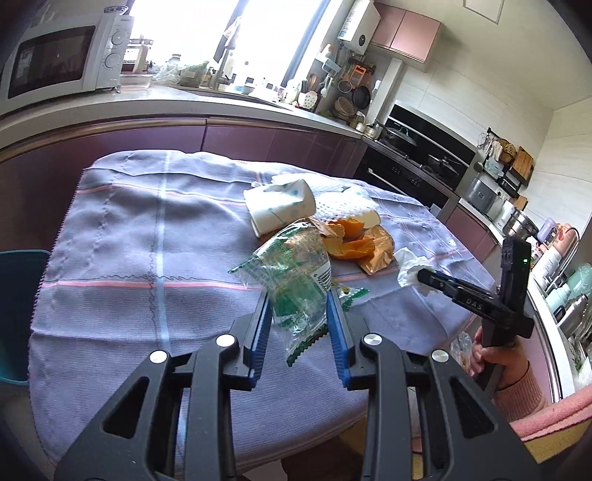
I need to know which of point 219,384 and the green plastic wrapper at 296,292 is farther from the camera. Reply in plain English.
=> It's the green plastic wrapper at 296,292.
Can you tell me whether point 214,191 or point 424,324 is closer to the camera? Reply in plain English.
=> Point 424,324 is closest.
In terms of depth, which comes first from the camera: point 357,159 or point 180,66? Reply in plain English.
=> Point 180,66 sits closer.
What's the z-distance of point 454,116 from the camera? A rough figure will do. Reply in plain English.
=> That's 1554 millimeters.
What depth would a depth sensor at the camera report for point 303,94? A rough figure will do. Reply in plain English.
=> Around 1542 millimeters.
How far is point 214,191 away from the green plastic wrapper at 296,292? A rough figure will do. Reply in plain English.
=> Around 256 millimeters.
